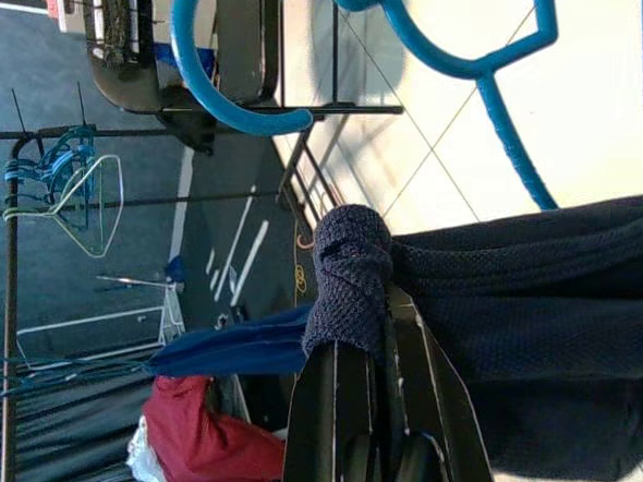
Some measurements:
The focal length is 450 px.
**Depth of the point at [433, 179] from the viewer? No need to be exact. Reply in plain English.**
The point at [433, 179] has a depth from the camera of 108 centimetres.

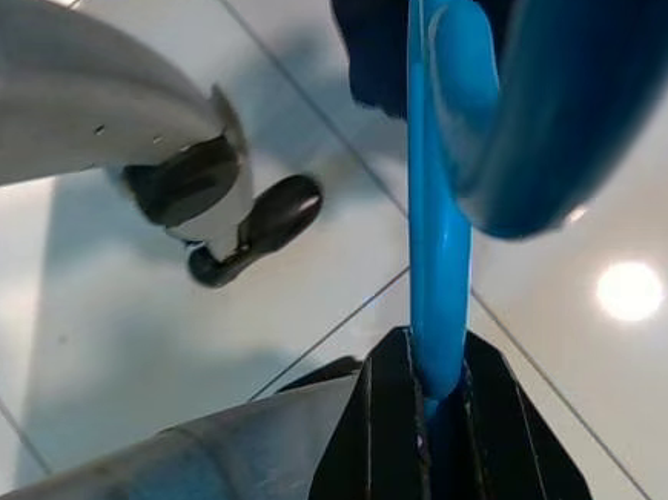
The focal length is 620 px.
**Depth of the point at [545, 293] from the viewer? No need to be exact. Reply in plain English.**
The point at [545, 293] has a depth from the camera of 72 centimetres.

